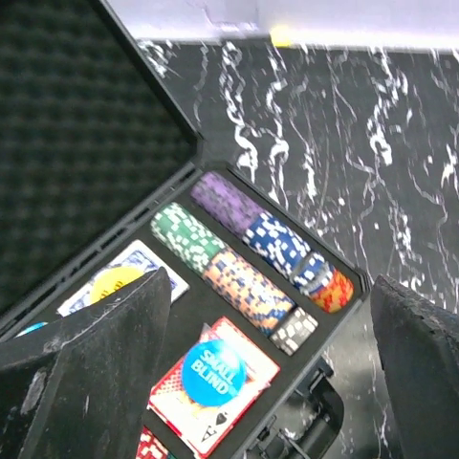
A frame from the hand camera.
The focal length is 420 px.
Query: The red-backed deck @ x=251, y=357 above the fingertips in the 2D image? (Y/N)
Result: N
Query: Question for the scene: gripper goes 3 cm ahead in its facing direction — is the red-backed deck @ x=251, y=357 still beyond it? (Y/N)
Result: Y
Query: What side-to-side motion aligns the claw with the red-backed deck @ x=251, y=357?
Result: 1.5 cm to the left
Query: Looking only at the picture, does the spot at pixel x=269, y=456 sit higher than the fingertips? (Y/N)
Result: N
